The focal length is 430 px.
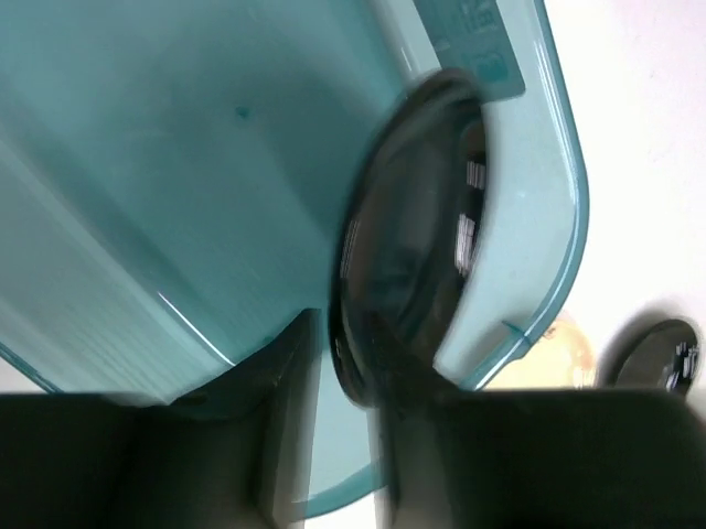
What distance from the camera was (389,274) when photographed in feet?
0.51

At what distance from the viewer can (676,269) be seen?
0.44 m

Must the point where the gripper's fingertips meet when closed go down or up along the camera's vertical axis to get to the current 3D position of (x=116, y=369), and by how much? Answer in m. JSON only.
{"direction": "down", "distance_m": 0.037}

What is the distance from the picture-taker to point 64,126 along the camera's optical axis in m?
0.19

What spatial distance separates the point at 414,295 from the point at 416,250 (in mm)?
19

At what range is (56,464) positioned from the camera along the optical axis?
0.03 metres

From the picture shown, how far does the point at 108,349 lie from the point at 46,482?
0.744 ft

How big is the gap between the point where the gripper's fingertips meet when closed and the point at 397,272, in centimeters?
2.7

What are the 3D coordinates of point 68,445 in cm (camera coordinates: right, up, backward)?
(-2.1, -1.3, -3.1)

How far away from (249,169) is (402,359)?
0.17 meters

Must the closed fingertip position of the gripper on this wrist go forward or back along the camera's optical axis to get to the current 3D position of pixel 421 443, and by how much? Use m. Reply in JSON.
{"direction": "back", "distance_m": 0.108}

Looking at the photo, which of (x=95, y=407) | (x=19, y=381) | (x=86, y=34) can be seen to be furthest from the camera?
(x=19, y=381)

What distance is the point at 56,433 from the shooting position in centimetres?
3.2

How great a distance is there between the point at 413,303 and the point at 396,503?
0.383 ft

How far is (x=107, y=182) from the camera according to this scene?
20.6 centimetres

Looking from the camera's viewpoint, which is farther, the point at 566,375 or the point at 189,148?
the point at 566,375

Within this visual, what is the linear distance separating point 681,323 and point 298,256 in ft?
1.35

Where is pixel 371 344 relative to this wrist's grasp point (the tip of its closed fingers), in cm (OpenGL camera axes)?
(1.0, -0.2, 4.0)

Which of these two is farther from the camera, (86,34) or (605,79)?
(605,79)

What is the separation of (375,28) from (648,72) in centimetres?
25.8

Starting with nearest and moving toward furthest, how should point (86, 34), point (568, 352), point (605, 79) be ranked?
point (86, 34)
point (605, 79)
point (568, 352)

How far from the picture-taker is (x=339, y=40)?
0.23 m

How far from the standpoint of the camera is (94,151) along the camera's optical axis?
0.659 feet

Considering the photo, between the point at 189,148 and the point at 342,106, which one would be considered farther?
the point at 342,106

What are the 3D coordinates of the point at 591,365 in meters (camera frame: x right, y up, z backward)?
(0.226, -0.091, -0.410)

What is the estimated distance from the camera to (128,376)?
9.22 inches

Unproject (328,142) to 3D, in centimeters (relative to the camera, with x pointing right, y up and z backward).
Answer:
(-1.6, 7.3, -24.7)
